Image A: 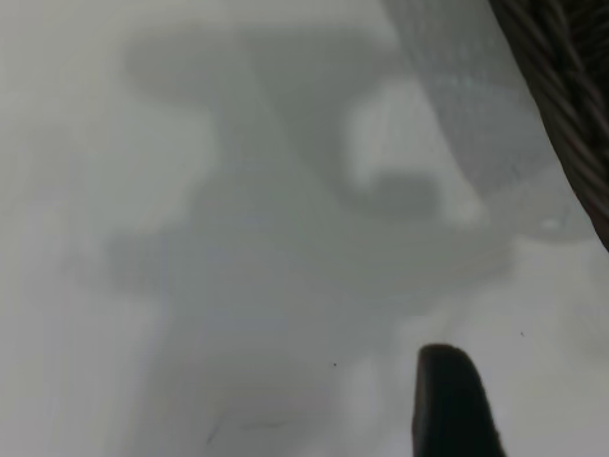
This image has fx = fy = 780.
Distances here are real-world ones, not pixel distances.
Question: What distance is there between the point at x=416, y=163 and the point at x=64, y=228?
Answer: Approximately 14.3 cm.

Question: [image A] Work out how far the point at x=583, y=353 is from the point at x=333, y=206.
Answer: Around 12.1 cm, point to point.

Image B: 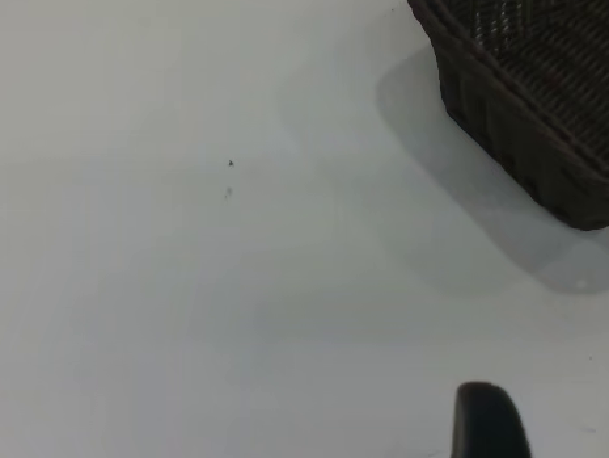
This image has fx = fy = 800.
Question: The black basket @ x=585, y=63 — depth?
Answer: 53.1 cm or so.

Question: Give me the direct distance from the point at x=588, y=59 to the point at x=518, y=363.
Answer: About 21.7 cm, straight-line.

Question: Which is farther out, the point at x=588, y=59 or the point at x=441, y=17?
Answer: The point at x=588, y=59 is farther.

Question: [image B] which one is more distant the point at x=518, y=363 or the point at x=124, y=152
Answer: The point at x=124, y=152 is the farther one.

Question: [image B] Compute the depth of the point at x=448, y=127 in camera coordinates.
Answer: Roughly 52.3 cm from the viewpoint.

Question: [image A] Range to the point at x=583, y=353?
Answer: Its depth is about 32.7 cm.

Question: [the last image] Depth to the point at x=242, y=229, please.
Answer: 49.4 cm, roughly.

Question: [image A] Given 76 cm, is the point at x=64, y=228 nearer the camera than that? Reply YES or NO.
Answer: YES.

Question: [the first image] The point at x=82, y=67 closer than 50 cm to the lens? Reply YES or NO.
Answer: YES.

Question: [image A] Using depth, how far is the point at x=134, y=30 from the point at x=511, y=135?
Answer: Roughly 15.4 cm in a straight line.

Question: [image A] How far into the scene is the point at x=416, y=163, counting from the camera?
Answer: I'd estimate 31.3 cm.

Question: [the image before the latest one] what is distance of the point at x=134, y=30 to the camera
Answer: Approximately 30.2 cm.

